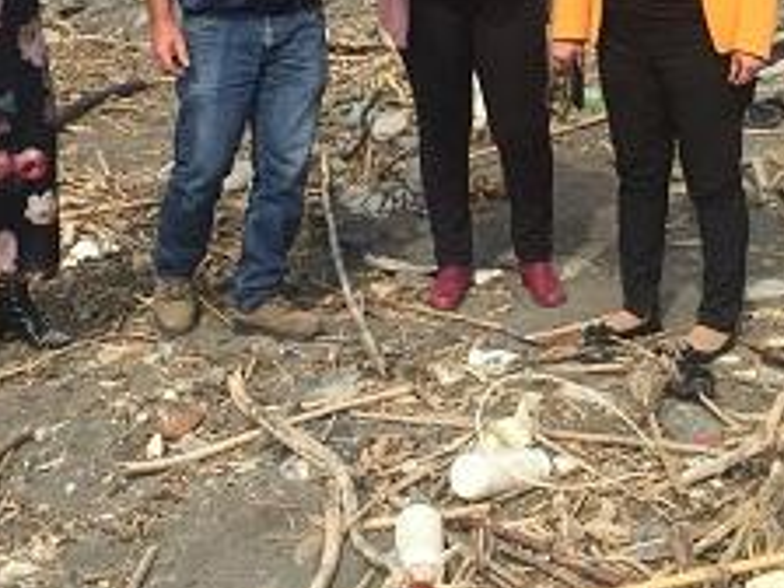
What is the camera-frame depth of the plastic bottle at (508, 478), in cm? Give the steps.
Opposite edges: (446, 476), (556, 471)
Real span across the view ≈ 28.5 cm
Span in pixels = √((556 − 446)² + (476 − 471)²) = 110 px
Focal length ≈ 1540 px
Depth = focal length × real span ÷ span in pixels = 1540 × 28.5 ÷ 110 = 399.0 cm
